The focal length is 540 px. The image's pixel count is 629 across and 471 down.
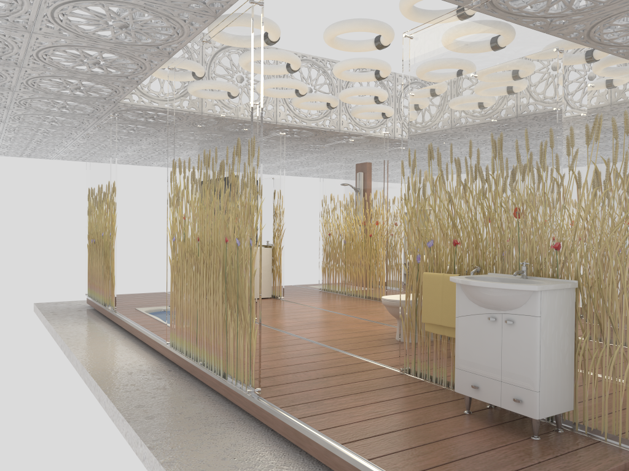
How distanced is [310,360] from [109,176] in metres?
4.23

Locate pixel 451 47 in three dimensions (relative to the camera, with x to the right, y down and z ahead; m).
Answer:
(0.94, -1.29, 3.73)

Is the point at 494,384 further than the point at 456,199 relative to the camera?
No

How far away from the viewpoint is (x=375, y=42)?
5.63m

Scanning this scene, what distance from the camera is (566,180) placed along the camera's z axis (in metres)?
3.01

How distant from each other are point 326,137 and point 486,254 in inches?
270

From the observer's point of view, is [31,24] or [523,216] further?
[31,24]

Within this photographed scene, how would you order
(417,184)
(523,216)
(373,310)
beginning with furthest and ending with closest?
(373,310) > (417,184) > (523,216)

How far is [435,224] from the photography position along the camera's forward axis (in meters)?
3.86

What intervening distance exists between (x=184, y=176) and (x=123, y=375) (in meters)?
1.78

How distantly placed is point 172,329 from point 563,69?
3.71 metres

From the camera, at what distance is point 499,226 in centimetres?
339

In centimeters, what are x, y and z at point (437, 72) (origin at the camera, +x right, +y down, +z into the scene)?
(87, -116, 385)

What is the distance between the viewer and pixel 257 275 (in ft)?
11.9

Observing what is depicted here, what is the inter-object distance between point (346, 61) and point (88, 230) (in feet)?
16.1

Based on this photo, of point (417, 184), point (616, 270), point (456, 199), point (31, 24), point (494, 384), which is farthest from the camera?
point (31, 24)

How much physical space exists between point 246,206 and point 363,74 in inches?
156

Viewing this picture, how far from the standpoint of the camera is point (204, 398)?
404 centimetres

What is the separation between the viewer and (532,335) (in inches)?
112

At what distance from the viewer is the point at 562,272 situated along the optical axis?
3029mm

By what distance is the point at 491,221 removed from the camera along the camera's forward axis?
3442 mm

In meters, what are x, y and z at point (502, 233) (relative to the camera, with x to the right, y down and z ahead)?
(1.16, -0.01, 3.37)

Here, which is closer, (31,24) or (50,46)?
(31,24)
